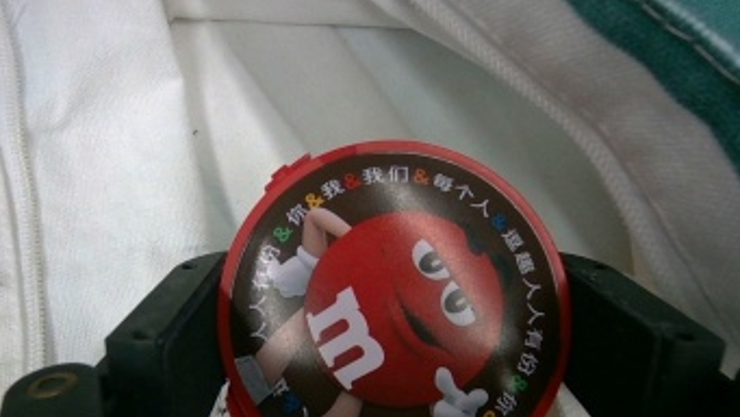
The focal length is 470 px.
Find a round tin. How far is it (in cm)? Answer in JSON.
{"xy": [396, 311], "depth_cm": 8.2}
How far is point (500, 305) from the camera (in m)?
0.083
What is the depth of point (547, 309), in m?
0.075
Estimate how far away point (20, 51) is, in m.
0.144
